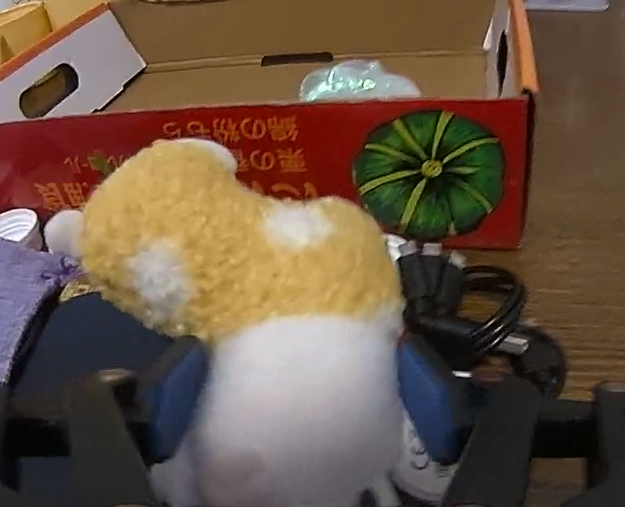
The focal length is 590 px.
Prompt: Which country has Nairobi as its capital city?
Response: Kenya

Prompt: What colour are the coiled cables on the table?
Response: Black

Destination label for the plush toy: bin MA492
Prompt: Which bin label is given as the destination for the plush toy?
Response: The plush toy should go to bin MA492.

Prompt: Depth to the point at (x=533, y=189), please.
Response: 10.6 inches

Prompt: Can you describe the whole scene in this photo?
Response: A gripper with blue pads is around a yellow-and-white plush toy in the foreground. Behind it is an open red cardboard box with a shiny, translucent item inside, and black cables lie to the right. Everything rests on a brown, wood-look surface.

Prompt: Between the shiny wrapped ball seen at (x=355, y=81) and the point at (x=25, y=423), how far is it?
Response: 8.3 inches

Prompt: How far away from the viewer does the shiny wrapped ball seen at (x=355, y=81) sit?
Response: 10.0 inches

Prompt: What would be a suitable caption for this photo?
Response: A soft plush toy between gripper jaws in front of an open cardboard box.

